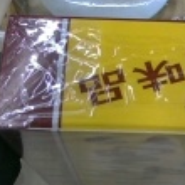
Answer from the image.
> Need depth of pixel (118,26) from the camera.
72 mm.
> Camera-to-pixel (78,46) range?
71 mm.
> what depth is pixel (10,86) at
69 mm.
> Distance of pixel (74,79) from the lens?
68 mm.
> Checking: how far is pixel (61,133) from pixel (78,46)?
17 mm.
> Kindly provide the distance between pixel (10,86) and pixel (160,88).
28 mm.
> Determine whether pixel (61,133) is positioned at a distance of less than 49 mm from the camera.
Nope.
